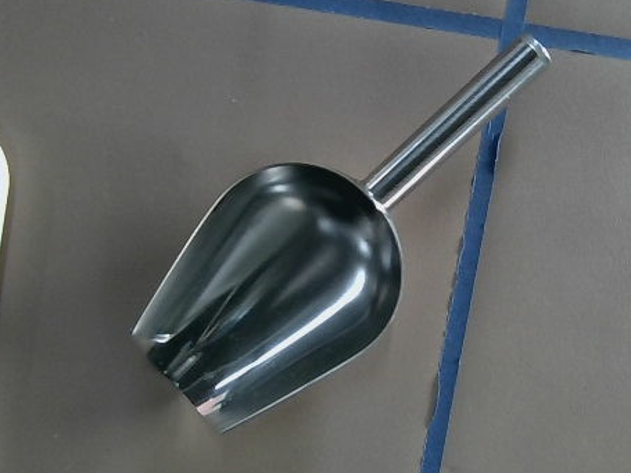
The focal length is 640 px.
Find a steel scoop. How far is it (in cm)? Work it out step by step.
Pixel: (280, 287)
Endpoints: (178, 384), (533, 39)
Apparent size = √((533 - 178)² + (384 - 39)²) = 495 px
Actual size ≈ 23.4 cm
Distance from the camera = focal length · actual size / apparent size = 640 · 23.4 / 495 = 30.3 cm
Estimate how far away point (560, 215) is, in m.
0.33
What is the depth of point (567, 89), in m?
0.32
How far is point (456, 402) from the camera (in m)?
0.33
